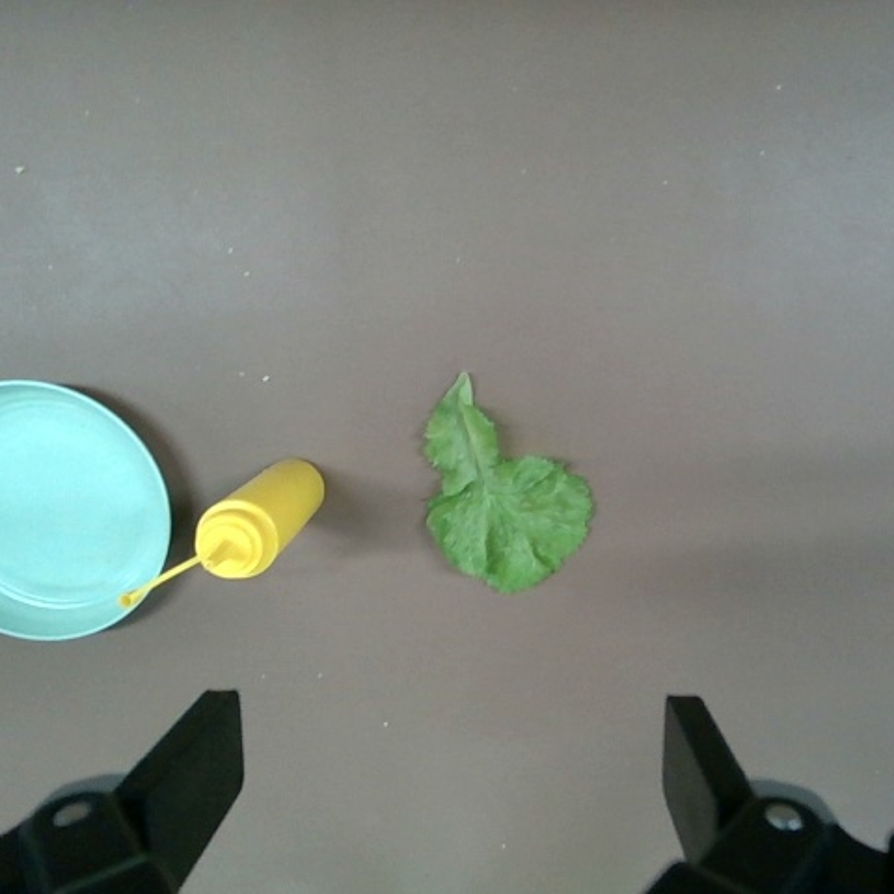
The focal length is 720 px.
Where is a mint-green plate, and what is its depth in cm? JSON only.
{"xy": [38, 498], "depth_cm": 54.6}
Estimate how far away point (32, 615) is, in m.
0.553
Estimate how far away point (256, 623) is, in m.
0.571
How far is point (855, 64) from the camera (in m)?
0.505
